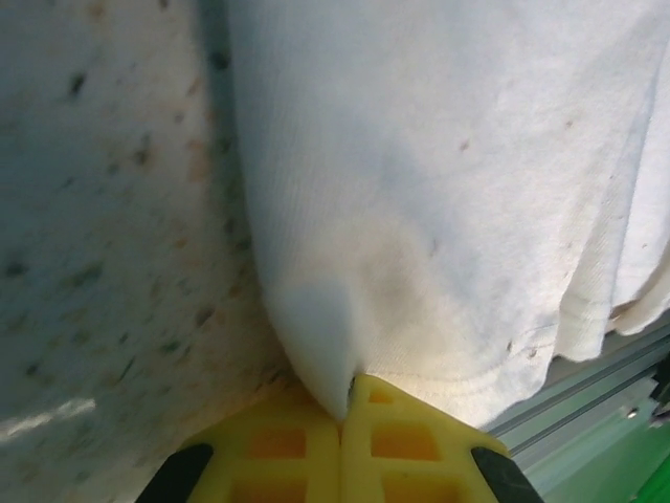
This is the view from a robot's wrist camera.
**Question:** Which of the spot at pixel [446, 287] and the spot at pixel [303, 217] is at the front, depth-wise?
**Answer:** The spot at pixel [303, 217], it seems.

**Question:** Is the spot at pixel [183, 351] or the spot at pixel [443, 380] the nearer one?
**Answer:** The spot at pixel [183, 351].

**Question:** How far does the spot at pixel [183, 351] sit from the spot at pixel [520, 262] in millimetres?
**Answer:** Approximately 83 mm.

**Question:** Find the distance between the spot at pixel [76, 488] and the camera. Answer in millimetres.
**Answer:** Approximately 72 mm.

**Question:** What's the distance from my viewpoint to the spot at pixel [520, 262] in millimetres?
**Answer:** Its depth is about 105 mm.

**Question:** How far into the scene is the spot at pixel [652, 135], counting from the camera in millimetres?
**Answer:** Approximately 119 mm.

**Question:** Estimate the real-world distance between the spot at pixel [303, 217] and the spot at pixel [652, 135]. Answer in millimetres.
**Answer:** About 116 mm apart.

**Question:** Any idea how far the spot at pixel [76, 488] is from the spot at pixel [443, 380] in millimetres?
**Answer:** 82 mm

